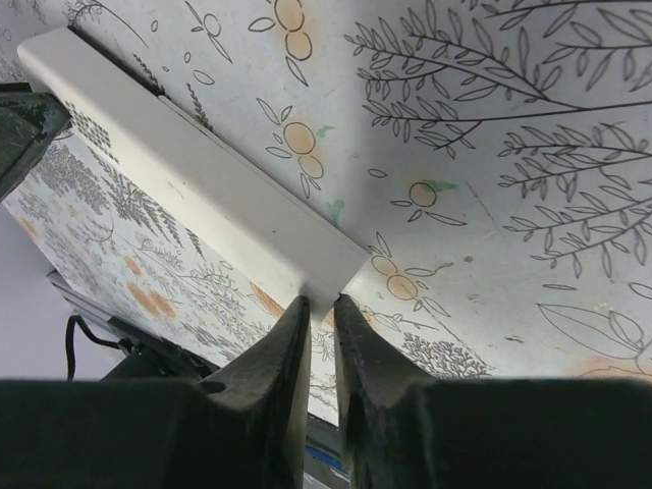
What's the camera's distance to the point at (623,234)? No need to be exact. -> 10 cm
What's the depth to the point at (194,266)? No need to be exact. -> 26 cm
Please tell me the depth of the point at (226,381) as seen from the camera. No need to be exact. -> 8 cm
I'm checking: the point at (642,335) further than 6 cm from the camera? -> yes
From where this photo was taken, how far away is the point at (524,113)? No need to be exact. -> 9 cm
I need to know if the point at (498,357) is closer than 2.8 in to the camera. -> no
